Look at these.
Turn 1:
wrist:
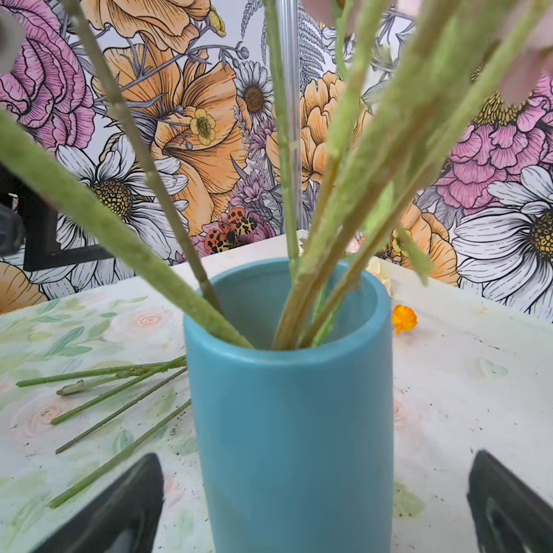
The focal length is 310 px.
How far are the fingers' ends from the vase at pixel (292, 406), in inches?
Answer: 1.0 inches
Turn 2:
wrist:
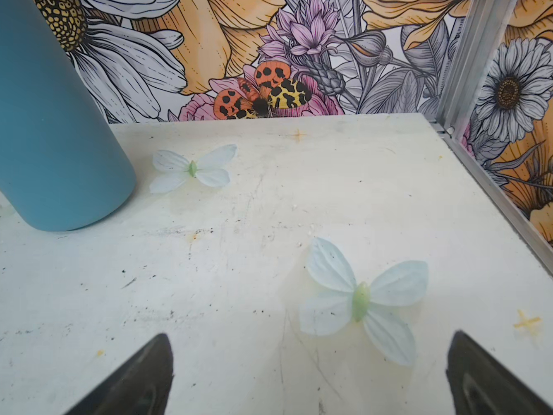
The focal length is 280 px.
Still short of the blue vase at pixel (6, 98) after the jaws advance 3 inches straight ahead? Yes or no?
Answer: yes
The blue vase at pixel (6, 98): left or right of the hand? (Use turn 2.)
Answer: left
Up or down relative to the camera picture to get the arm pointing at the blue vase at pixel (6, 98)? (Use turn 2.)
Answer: up
